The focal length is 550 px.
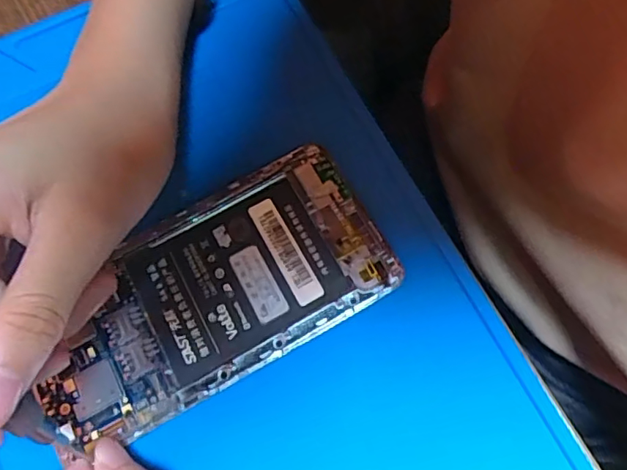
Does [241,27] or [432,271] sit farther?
[241,27]

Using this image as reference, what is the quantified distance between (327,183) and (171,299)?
0.077 m

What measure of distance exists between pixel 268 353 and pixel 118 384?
5.6 centimetres

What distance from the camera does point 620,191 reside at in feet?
0.925

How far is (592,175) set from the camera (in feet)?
0.959

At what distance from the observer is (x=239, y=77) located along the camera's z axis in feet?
0.824

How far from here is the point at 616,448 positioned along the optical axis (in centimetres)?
42.8

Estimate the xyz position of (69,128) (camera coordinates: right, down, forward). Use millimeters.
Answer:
(-76, -33, 169)

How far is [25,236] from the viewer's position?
155 mm

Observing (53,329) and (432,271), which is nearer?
(53,329)

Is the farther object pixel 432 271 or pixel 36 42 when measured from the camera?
pixel 36 42

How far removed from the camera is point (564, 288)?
0.345 meters

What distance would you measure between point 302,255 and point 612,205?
0.597 feet

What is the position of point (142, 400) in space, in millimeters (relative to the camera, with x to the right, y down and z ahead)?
(-62, 60, 198)

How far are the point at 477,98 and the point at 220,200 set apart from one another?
204 millimetres

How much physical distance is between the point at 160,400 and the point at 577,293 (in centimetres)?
25.8

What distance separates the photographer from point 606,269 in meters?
0.315

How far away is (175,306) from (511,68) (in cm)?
22.3

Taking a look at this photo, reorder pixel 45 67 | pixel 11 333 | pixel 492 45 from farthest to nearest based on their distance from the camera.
pixel 492 45, pixel 45 67, pixel 11 333

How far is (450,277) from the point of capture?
0.699 ft

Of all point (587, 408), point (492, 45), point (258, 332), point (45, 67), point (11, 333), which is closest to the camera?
point (11, 333)

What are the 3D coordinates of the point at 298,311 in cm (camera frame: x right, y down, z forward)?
(-0.6, 2.9, 20.8)

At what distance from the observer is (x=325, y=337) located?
0.208m
